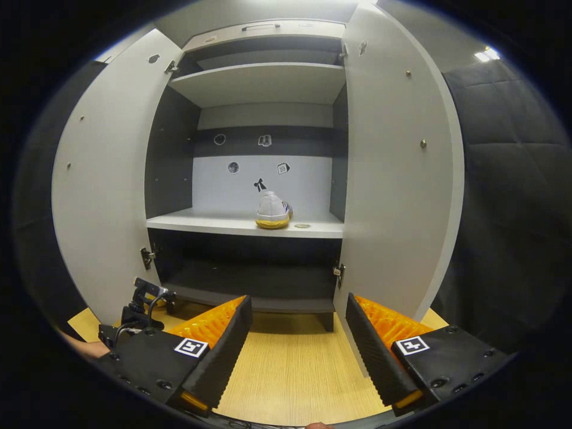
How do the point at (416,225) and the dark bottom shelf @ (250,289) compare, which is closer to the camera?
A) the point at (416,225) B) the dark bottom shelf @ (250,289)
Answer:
A
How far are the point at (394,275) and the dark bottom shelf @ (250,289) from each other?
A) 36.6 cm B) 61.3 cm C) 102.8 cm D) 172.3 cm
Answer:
A
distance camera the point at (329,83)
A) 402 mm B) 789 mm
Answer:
A
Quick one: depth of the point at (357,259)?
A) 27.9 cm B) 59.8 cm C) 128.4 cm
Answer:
A
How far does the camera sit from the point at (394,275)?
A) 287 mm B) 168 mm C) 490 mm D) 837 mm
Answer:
B
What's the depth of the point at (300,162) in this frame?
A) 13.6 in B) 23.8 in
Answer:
B
